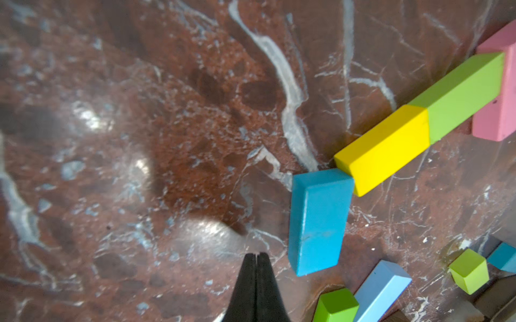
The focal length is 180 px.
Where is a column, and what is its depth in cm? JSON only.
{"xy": [460, 91], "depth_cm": 9.5}
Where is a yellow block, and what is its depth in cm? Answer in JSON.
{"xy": [384, 148], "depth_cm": 9.5}
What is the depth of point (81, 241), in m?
0.081
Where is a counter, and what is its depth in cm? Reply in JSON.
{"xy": [140, 140], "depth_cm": 7.3}
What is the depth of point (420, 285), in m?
0.205
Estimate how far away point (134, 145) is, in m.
0.073
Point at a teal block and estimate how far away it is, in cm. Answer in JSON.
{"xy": [317, 220], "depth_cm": 9.7}
